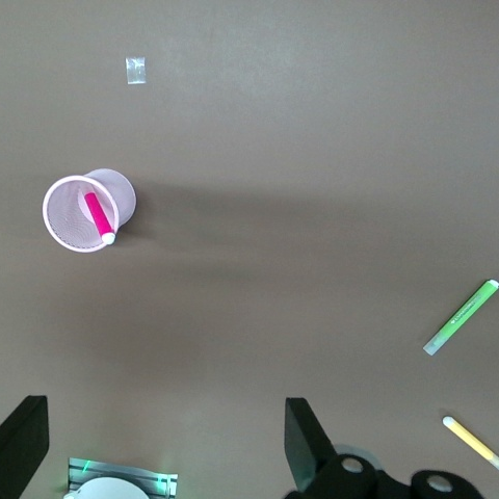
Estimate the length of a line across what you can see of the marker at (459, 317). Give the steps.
Actual size ≈ 13.0 cm
Endpoints: (426, 351), (495, 281)
Size in pixels = sqrt((495 - 426)^2 + (351 - 281)^2) = 98 px
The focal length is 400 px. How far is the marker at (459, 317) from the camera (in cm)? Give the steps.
Distance = focal length * actual size / size in pixels = 400 * 13.0 / 98 = 53.1 cm
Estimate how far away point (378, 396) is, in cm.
61.0
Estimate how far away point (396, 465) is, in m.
0.65
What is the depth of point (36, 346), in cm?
64.8
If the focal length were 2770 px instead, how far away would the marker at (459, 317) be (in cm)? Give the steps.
Distance = focal length * actual size / size in pixels = 2770 * 13.0 / 98 = 367.4 cm
